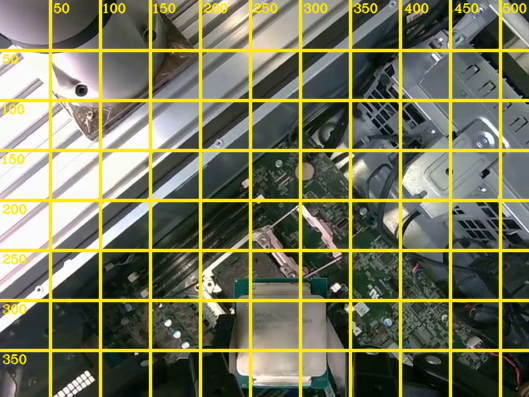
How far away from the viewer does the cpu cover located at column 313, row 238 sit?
Roughly 33.9 centimetres

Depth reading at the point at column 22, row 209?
Roughly 37.1 centimetres

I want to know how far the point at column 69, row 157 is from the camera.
Roughly 37.5 centimetres

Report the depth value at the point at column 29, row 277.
Roughly 19.2 centimetres

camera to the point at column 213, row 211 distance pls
Roughly 34.2 centimetres

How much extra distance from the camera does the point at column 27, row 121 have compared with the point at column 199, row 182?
Roughly 10.8 centimetres

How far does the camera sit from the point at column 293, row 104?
Roughly 26.2 centimetres

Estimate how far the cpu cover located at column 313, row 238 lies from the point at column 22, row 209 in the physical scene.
Roughly 33.0 centimetres

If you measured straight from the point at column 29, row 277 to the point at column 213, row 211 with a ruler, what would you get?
Roughly 17.6 centimetres

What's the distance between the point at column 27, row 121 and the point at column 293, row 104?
Roughly 32.3 centimetres

